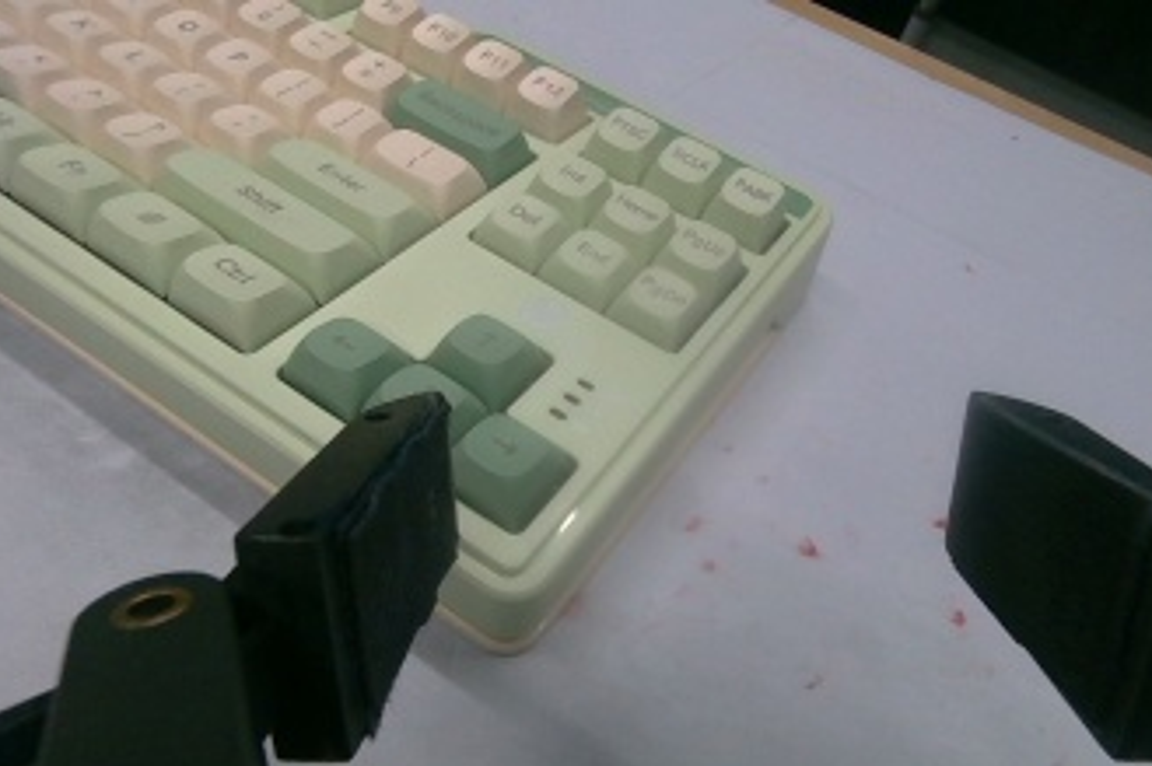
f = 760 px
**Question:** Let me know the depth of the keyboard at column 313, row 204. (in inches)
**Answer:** 6.8

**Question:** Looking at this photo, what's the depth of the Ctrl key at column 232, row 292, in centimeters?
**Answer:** 14.7

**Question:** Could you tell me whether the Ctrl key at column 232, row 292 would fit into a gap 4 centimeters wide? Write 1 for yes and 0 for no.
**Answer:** 1

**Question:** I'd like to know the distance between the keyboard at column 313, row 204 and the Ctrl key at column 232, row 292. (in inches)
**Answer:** 1.4

